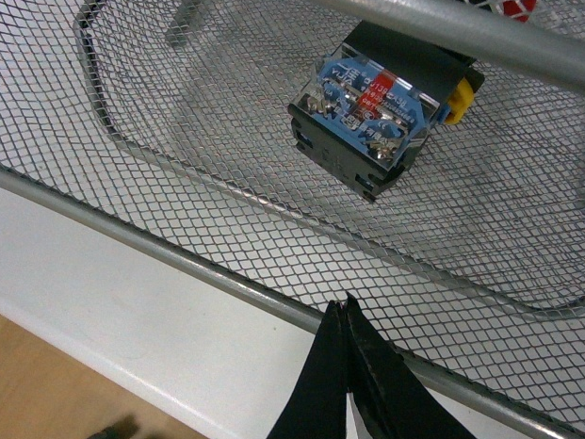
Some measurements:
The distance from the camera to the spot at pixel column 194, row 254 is 0.118 meters.
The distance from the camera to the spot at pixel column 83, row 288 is 0.218 meters.
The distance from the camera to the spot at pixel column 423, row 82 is 0.111 meters.
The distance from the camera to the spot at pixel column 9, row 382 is 0.909 meters.
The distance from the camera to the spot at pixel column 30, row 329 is 0.214 meters.
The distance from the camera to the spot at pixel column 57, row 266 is 0.222 meters.
